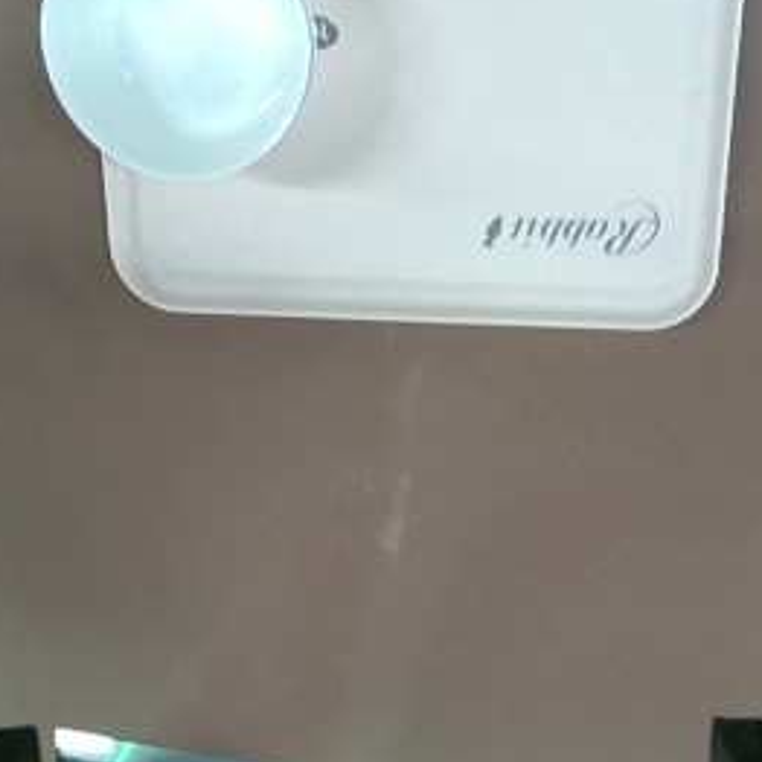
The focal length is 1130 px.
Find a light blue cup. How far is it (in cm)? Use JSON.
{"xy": [175, 27], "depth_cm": 52.5}
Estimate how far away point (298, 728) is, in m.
0.68
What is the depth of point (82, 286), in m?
0.59
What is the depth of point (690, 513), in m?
0.61
